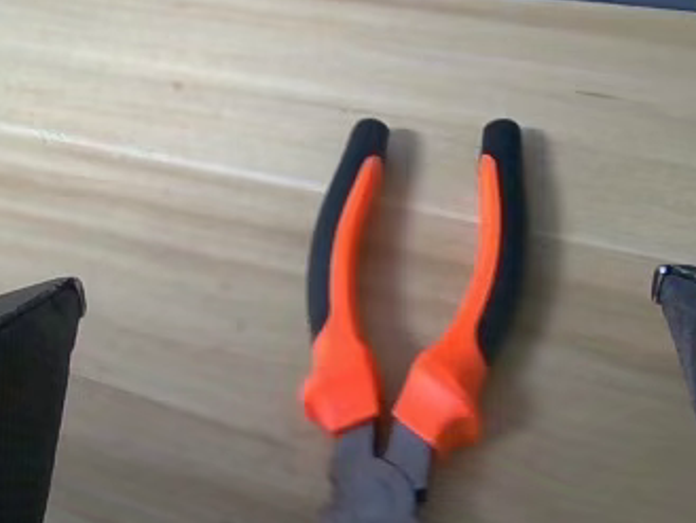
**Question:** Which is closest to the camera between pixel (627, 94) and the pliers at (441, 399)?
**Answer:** pliers at (441, 399)

